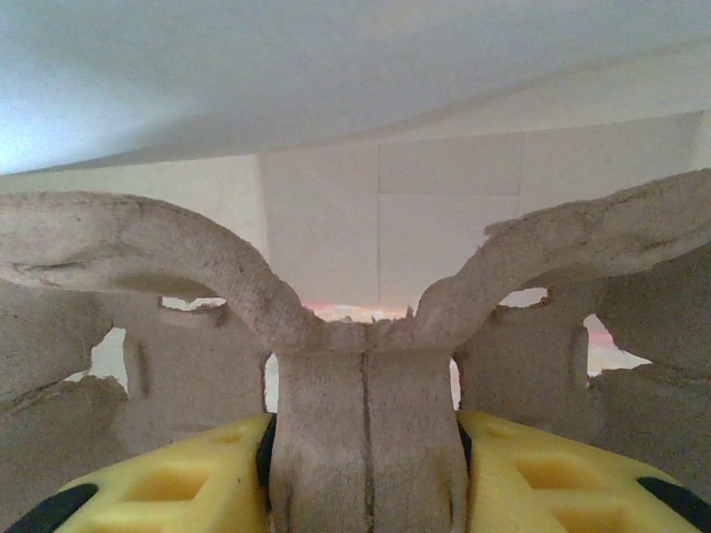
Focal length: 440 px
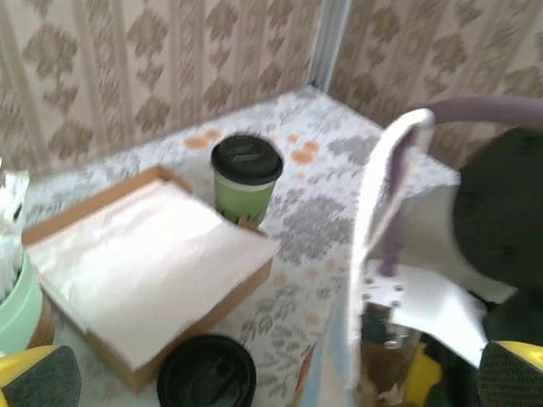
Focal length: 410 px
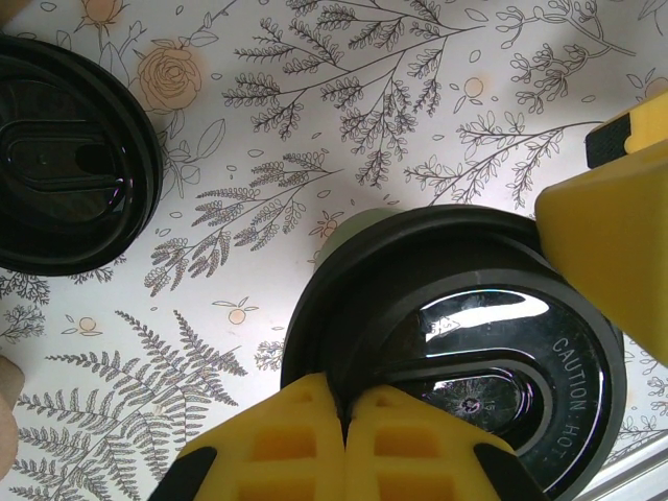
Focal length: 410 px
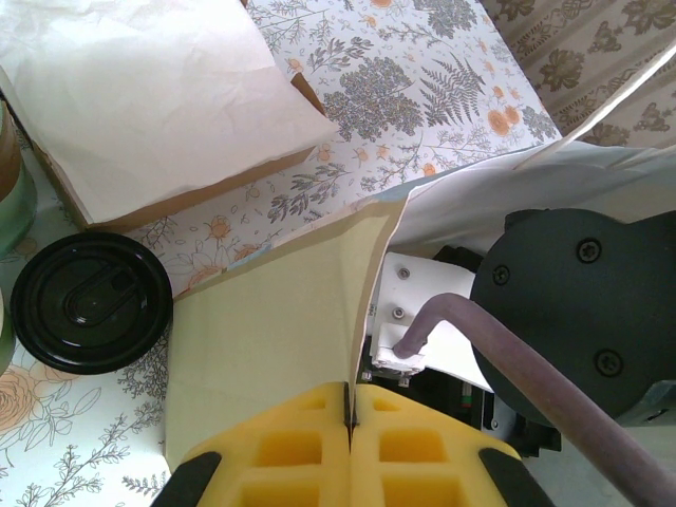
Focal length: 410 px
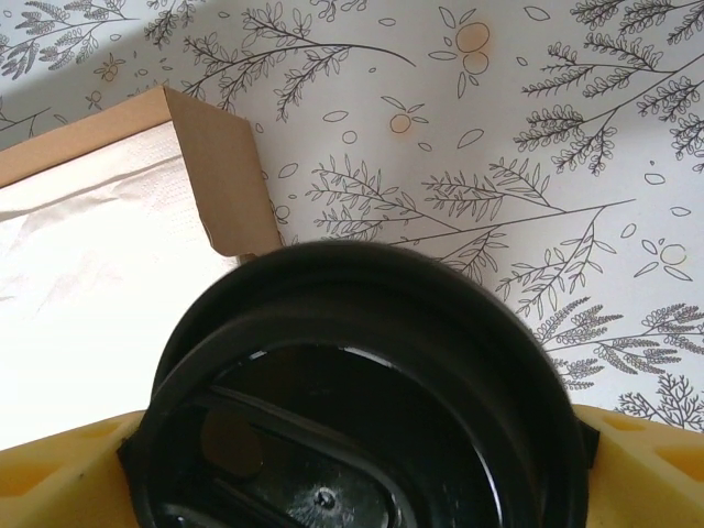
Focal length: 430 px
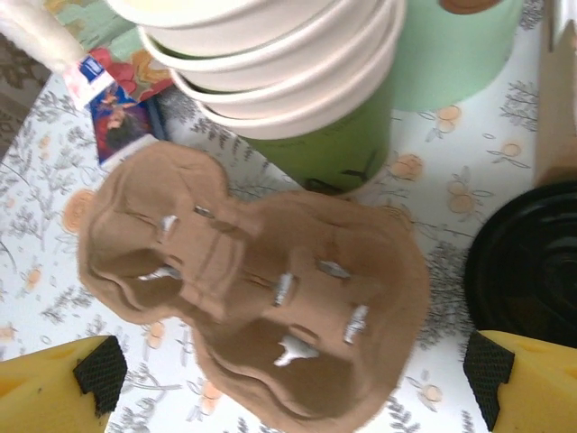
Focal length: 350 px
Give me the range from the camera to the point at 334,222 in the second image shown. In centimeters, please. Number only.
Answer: 60.3
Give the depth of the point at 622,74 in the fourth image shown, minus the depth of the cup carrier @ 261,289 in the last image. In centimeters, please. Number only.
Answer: 41.8
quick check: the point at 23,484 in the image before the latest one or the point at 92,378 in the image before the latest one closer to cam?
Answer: point at 23,484 in the image before the latest one
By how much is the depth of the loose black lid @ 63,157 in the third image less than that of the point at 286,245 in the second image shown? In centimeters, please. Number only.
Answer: 39.4
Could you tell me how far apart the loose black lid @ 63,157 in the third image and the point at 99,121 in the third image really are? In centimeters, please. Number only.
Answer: 3.3
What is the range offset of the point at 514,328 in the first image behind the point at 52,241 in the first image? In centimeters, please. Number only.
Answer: 2.2
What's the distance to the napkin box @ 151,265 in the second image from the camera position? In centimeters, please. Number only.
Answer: 44.7
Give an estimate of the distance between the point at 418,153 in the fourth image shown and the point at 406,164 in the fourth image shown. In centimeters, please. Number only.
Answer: 2.8
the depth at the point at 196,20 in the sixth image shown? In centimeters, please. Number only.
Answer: 8.5
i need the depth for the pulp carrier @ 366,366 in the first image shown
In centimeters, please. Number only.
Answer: 7.4
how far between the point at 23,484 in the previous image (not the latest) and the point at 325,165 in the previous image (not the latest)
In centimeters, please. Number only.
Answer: 15.1
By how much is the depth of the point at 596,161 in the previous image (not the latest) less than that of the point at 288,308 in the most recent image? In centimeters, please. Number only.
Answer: 4.8
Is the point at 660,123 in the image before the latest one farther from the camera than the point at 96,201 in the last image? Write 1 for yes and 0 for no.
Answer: 0
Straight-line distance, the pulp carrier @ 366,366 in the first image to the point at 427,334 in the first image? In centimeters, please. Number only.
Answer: 1.2
